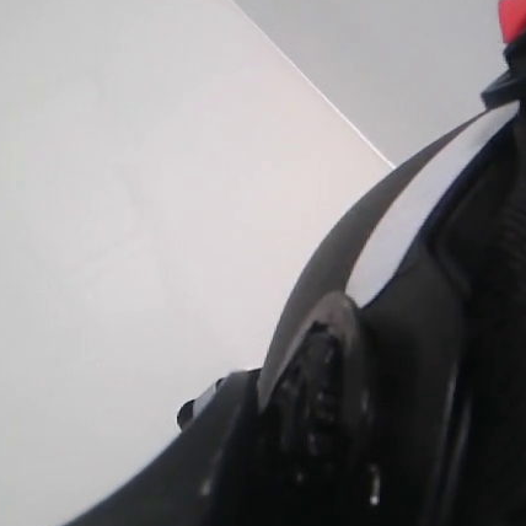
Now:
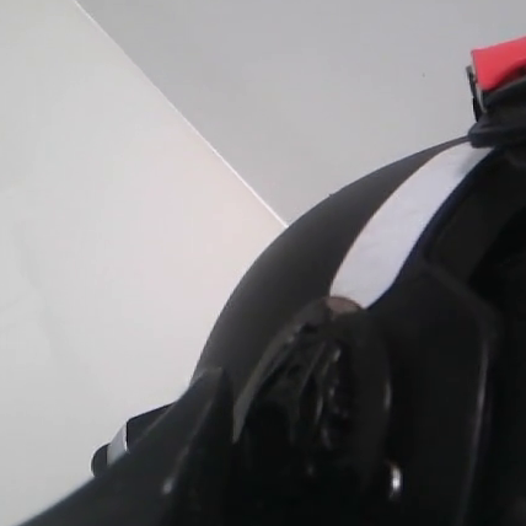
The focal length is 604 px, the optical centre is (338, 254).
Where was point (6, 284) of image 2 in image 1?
[130, 231]
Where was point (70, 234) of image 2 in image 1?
[186, 180]
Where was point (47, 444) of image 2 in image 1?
[176, 383]
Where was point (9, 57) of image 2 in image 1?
[117, 3]
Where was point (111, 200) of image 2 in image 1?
[222, 145]
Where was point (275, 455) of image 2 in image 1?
on the gripper
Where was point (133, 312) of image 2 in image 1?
[248, 257]
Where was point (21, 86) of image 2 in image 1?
[131, 33]
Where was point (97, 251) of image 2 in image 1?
[212, 196]
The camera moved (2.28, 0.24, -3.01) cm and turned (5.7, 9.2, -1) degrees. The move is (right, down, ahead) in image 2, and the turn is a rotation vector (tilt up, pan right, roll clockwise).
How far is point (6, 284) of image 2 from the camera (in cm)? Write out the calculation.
Same point in image 1: (130, 231)
Lens distortion: small
With the camera's turn undone = (130, 231) rotated by (-5.7, -9.2, 1) degrees = (14, 287)
Parallax in x = 14 - 6 = 8 px, too small to triangulate
Estimated depth ≈ 73.6 cm
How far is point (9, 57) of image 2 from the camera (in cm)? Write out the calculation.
Same point in image 1: (117, 3)
Lens distortion: small
With the camera's turn undone = (117, 3) rotated by (-5.7, -9.2, 1) degrees = (14, 51)
Parallax in y = 51 - 57 = -6 px, too small to triangulate
Estimated depth ≈ 89.1 cm
